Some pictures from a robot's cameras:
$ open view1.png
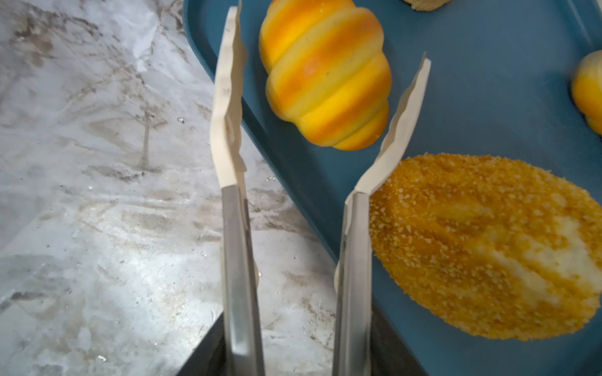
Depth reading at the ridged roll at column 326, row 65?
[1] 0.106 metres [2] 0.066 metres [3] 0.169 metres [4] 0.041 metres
[1]
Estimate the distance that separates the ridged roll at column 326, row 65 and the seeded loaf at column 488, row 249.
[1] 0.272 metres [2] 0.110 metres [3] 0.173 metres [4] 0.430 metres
[2]
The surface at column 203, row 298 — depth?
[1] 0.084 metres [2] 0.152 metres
[2]
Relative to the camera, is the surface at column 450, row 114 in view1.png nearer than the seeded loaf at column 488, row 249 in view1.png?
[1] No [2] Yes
[1]
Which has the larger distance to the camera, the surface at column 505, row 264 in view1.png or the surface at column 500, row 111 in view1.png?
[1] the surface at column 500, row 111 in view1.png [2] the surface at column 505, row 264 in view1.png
[1]
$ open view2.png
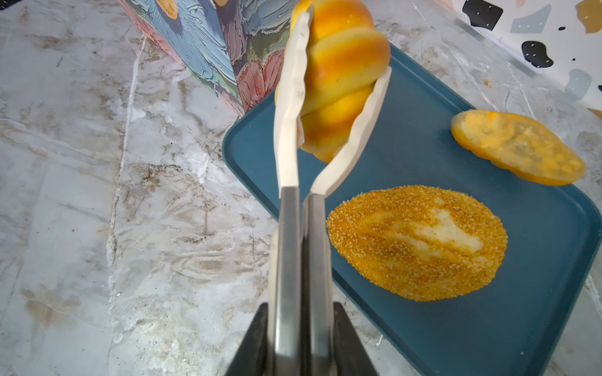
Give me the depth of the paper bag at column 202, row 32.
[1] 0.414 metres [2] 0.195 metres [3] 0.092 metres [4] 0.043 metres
[2]
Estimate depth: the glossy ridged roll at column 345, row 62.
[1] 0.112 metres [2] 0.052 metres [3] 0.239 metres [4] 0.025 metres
[1]
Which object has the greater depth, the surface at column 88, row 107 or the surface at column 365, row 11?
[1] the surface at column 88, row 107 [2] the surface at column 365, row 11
[1]
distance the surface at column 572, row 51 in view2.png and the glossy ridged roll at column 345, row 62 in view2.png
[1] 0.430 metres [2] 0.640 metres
[1]
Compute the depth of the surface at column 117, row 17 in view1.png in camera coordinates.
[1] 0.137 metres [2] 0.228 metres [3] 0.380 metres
[1]
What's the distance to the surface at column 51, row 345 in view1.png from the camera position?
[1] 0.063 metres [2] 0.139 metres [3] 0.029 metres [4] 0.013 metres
[2]
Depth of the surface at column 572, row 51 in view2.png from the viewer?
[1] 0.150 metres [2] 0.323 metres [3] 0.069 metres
[2]
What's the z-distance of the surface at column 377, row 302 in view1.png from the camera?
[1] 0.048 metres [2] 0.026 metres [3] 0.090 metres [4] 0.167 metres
[4]
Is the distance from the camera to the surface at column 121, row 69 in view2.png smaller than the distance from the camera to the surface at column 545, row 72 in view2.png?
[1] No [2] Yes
[2]
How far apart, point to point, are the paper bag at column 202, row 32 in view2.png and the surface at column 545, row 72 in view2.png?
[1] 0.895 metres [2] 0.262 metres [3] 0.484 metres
[3]
